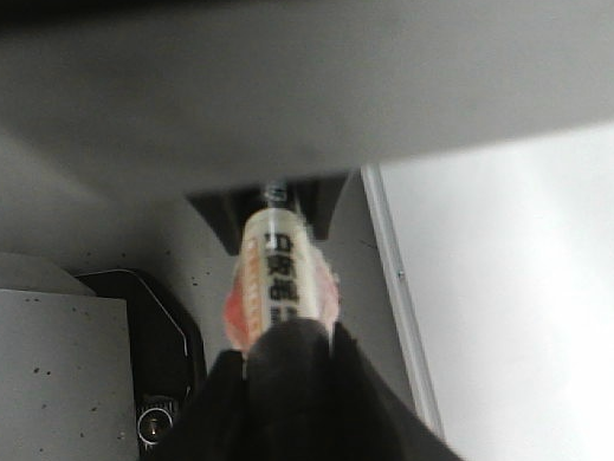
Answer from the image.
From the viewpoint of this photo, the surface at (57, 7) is 74 mm away.
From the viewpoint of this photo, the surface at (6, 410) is 553 mm away.
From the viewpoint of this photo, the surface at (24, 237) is 1096 mm away.
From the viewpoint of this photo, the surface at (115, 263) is 1105 mm away.
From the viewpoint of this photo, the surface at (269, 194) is 155 mm away.
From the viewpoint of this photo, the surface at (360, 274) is 1146 mm away.
